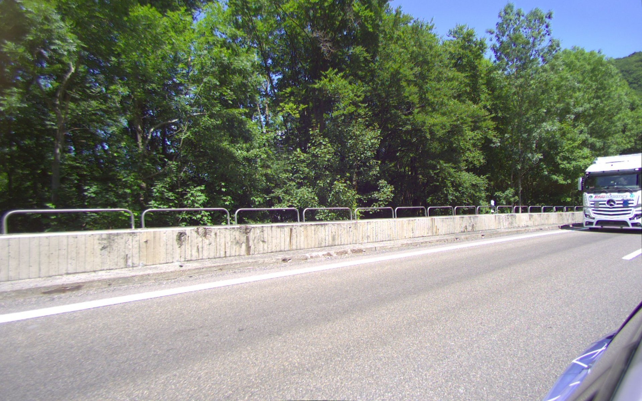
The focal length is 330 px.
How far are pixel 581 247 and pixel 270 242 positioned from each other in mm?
9842

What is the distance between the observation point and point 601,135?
1327 inches

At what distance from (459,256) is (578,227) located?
1491 cm

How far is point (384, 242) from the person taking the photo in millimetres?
10457

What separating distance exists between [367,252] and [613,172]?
1760 centimetres

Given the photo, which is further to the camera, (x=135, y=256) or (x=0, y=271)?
(x=135, y=256)

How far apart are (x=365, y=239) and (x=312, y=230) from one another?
221 cm

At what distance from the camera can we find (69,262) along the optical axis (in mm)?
5782

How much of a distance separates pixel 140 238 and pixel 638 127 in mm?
53782

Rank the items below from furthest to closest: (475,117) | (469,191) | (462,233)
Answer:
(469,191) > (475,117) > (462,233)

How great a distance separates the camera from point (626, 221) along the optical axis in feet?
53.8

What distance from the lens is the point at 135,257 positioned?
6.43m

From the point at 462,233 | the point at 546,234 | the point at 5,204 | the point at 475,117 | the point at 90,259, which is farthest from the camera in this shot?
the point at 475,117

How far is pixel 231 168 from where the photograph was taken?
14025mm

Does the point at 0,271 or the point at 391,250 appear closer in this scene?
the point at 0,271

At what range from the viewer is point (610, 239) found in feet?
43.5

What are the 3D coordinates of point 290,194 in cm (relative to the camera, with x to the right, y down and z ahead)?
(-126, -10, 1612)

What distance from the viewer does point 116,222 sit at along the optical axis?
9.77 m

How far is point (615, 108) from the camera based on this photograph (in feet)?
109

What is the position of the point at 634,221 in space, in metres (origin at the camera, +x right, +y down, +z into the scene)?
(15.35, 1.16, 16.06)

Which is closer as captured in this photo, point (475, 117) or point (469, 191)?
point (475, 117)

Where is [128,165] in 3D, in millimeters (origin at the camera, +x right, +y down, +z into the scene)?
(-5898, -939, 10421)

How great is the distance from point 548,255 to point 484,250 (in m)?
1.60
